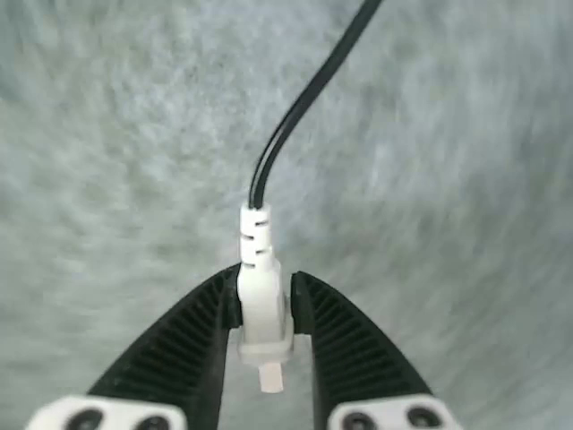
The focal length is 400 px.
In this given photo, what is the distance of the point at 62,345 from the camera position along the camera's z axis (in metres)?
0.166

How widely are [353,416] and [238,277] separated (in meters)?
0.053

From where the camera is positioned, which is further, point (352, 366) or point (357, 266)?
point (357, 266)

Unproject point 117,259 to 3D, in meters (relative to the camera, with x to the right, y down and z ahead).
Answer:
(-0.065, 0.016, 0.147)

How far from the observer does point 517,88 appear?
0.121 metres

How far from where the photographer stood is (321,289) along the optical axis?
11.7cm

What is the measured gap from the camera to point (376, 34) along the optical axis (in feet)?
0.376

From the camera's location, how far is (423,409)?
0.248ft

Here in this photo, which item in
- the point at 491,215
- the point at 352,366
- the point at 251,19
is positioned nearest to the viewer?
the point at 352,366

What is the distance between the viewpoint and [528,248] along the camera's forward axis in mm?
145

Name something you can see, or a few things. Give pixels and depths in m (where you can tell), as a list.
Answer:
- black cable [304,99]
- prong [270,381]
- white two-prong plug [255,246]: 0.113 m

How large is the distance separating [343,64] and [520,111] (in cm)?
5.7

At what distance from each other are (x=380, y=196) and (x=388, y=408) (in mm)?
75

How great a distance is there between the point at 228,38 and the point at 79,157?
62 mm

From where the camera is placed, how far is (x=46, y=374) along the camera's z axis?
174mm

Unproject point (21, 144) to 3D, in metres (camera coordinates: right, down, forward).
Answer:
(-0.087, -0.022, 0.128)

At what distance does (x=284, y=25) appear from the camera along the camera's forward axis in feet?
0.373

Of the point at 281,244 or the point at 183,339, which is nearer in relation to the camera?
the point at 183,339
